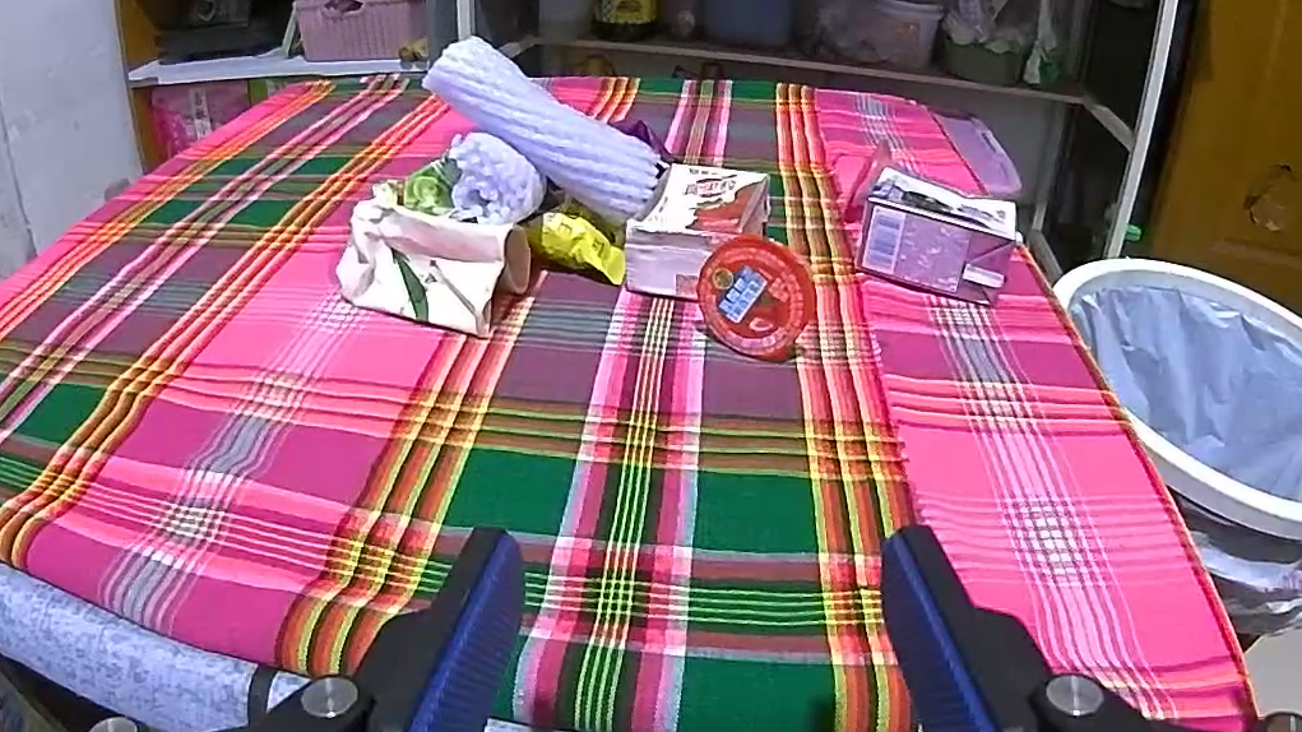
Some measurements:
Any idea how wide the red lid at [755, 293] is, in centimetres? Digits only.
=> 4.6
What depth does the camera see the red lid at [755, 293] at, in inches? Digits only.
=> 11.9
